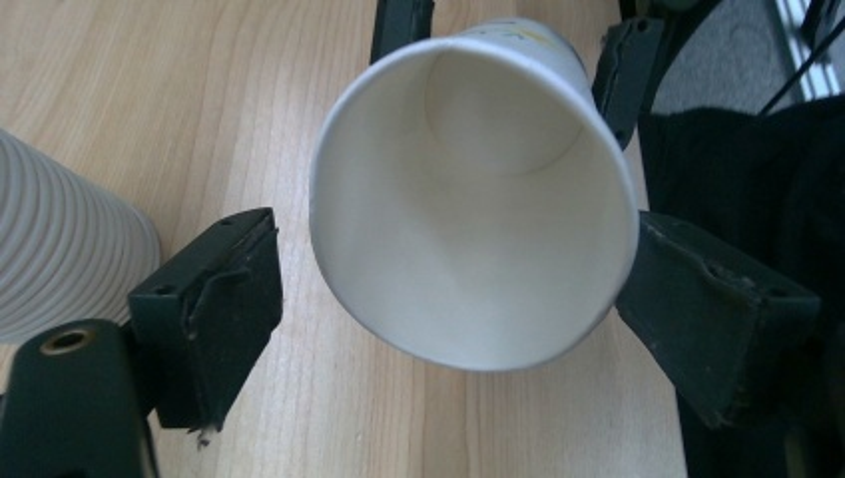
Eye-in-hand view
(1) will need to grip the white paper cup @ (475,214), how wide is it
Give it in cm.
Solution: 5.9 centimetres
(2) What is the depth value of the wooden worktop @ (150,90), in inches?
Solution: 9.3 inches
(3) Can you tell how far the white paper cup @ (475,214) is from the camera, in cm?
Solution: 12.1 centimetres
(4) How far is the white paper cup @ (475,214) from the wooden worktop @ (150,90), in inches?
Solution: 8.5 inches
